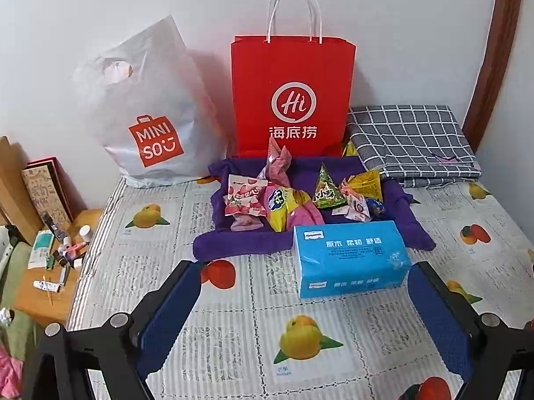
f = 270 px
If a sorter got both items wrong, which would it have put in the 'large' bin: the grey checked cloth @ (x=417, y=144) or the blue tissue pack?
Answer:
the blue tissue pack
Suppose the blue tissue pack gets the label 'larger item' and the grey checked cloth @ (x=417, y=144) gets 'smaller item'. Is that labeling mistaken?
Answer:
yes
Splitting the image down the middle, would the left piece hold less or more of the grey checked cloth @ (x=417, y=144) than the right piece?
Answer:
less
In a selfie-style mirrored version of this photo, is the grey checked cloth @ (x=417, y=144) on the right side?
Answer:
no
